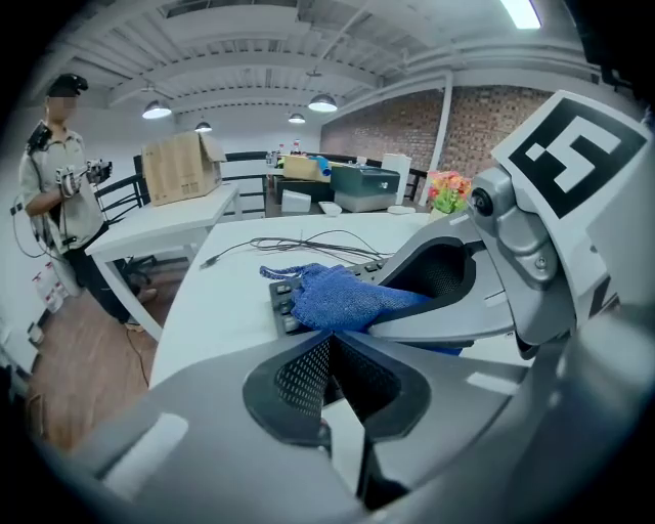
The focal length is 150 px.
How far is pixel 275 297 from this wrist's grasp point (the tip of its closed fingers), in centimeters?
7.8

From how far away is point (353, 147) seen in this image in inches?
136.19

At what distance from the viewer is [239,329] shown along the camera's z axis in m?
0.143

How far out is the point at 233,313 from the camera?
156 mm

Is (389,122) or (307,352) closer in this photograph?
(307,352)

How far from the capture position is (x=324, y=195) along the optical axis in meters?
0.549

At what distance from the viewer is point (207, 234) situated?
38.9cm

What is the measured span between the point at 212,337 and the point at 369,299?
6.38 inches

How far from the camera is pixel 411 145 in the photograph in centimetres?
203.1

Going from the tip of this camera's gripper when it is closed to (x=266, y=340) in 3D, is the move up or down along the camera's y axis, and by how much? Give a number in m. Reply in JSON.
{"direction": "down", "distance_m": 0.029}

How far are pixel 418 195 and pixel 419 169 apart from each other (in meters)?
0.451

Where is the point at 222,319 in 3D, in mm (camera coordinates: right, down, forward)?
(-121, 70, 147)

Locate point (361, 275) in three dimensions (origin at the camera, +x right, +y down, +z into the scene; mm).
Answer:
(40, 22, 192)

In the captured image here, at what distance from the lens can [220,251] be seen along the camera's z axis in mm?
251

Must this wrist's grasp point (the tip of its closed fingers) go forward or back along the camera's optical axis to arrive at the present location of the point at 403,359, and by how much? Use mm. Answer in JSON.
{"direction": "back", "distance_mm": 50}

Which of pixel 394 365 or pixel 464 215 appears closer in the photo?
pixel 394 365

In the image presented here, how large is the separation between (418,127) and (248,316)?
308.5cm

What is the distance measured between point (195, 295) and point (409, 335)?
243 millimetres

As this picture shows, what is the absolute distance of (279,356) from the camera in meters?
0.064

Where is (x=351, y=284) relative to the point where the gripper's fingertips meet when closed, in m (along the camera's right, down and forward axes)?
(0.008, -0.034, 0.005)

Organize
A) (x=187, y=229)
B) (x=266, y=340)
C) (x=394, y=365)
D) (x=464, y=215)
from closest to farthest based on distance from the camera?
(x=394, y=365) → (x=464, y=215) → (x=266, y=340) → (x=187, y=229)

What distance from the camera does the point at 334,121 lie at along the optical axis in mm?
4015

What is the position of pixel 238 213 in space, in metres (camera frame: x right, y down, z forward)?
(-0.673, -0.332, 1.025)

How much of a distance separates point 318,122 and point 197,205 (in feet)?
19.601

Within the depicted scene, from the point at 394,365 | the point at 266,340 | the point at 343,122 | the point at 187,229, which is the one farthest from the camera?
the point at 343,122

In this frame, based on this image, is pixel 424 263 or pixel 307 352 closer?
pixel 307 352

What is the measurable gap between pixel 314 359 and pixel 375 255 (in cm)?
23.5
